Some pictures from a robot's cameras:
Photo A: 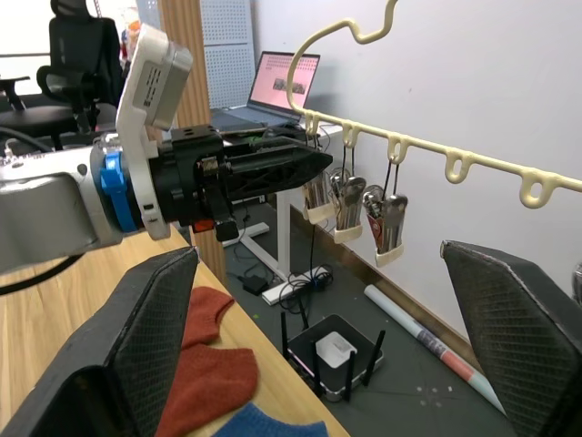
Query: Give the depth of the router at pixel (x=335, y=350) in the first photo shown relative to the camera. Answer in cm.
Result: 107.4
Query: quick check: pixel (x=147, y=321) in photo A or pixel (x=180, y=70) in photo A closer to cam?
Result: pixel (x=147, y=321) in photo A
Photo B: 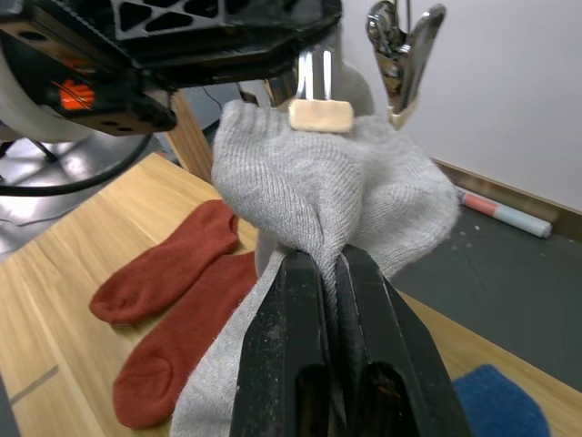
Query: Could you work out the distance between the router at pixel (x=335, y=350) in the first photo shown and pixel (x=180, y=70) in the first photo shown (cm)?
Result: 103.7
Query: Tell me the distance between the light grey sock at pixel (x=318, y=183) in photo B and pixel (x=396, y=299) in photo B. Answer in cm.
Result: 3.9
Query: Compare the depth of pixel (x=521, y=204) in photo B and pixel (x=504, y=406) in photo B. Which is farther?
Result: pixel (x=521, y=204) in photo B
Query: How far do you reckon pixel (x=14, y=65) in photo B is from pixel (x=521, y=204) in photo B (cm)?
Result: 122.2
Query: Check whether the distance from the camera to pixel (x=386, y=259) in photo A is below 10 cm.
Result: Nope
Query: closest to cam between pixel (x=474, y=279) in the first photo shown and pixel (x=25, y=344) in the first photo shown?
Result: pixel (x=474, y=279) in the first photo shown
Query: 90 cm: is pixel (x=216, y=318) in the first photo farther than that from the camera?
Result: Nope
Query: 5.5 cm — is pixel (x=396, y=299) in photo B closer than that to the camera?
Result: Nope
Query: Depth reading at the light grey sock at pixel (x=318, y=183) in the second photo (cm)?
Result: 9.8
